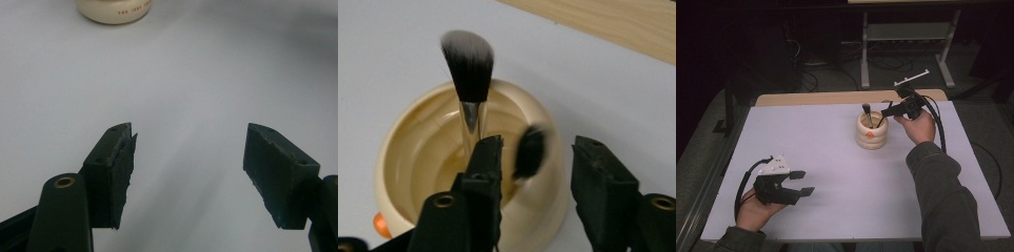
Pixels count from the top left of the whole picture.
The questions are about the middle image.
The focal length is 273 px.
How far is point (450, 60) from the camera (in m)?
0.131
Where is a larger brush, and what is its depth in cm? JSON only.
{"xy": [469, 69], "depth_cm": 13.0}
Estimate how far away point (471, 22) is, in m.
0.317
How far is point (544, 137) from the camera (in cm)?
12.2
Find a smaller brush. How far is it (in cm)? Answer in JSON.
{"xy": [529, 154], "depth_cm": 12.0}
